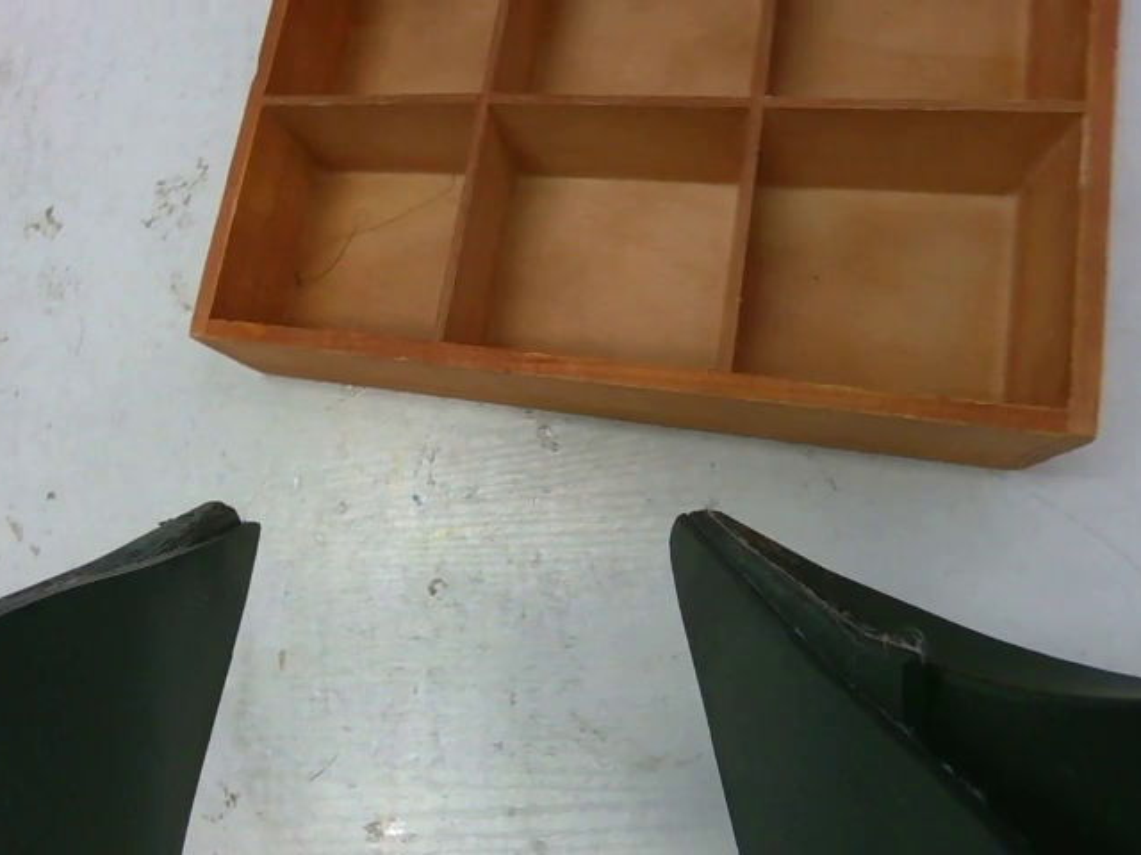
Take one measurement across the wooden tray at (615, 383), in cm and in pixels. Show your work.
Real span ≈ 25.7 cm
Opposite edges: (226, 195), (1106, 237)
Apparent span = √((1106 − 226)² + (237 − 195)²) = 881 px
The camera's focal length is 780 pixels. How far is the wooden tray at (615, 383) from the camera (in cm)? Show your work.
Distance = focal length × real span / apparent span = 780 × 25.7 / 881 = 22.8 cm
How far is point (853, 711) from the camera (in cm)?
8.1
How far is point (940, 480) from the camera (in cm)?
23.4
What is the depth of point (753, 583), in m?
0.108
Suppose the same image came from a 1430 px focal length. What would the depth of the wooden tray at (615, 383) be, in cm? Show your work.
Distance = focal length × real span / apparent span = 1430 × 25.7 / 881 = 41.7 cm
